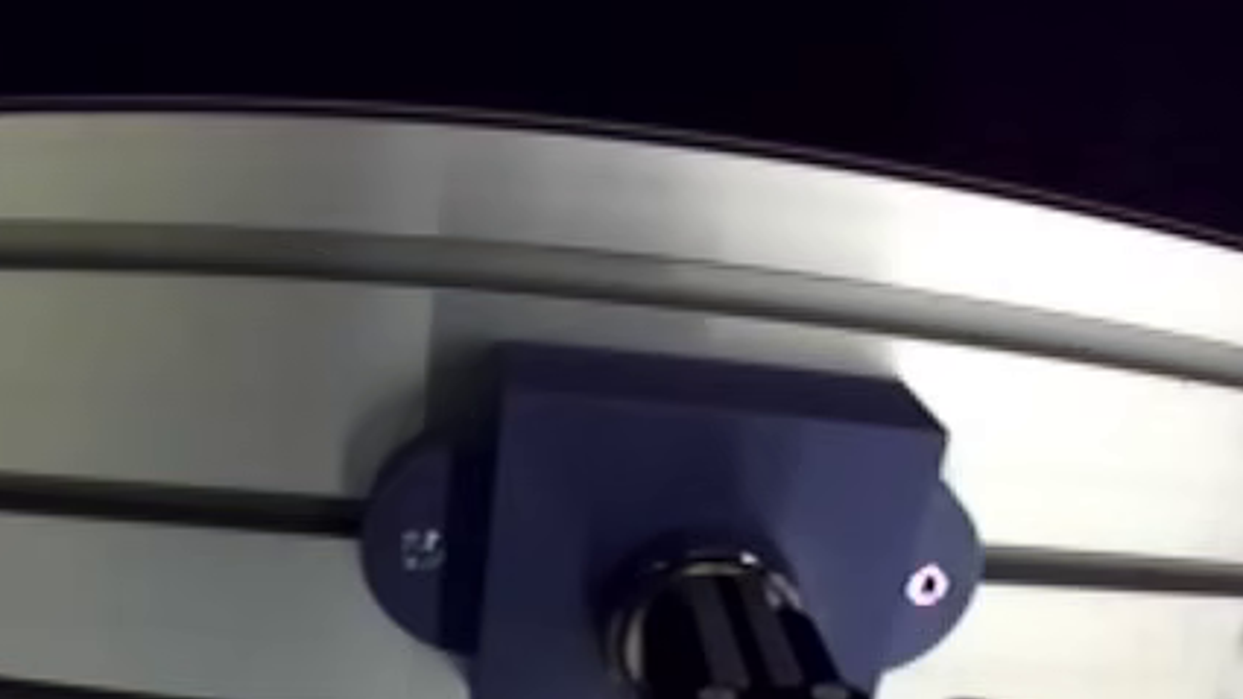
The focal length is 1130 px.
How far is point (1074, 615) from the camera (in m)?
0.224
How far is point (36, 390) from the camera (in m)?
0.196
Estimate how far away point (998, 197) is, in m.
0.184
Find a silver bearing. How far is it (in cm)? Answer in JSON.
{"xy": [703, 571], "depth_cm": 17.5}
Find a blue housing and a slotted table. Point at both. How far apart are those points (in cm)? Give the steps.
Blue housing: pixel (577, 478), depth ≈ 18.0 cm
Slotted table: pixel (21, 390), depth ≈ 19.6 cm
Difference in the image plane ≈ 10.4 cm
Depth difference = 19.6 - 18.0 = 1.6 cm
Total distance = √(difference in the image plane² + depth difference²) = √(10.4² + 1.6²) = 10.5 cm
